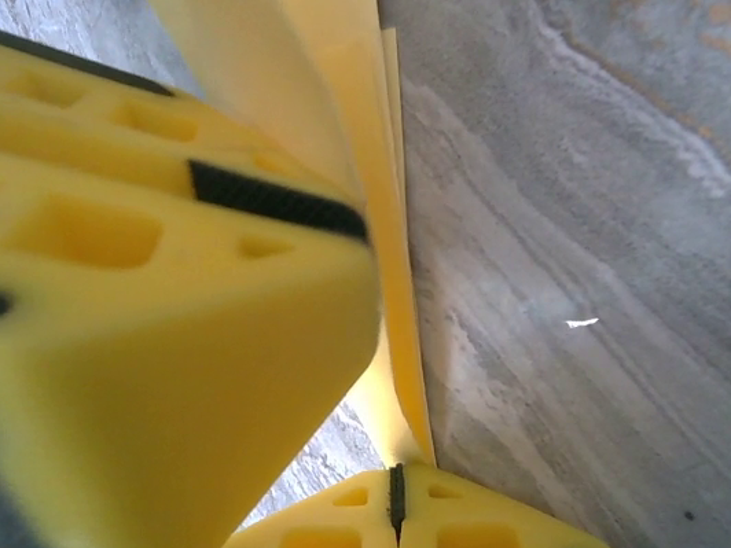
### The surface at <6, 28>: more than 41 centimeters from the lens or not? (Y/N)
N.

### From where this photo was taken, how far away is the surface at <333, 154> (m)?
About 0.081 meters.

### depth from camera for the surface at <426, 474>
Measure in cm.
Approximately 8.4 centimeters.

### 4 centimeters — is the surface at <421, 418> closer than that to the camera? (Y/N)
N.

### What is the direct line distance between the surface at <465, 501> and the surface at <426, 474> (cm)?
About 1.1 centimeters apart.

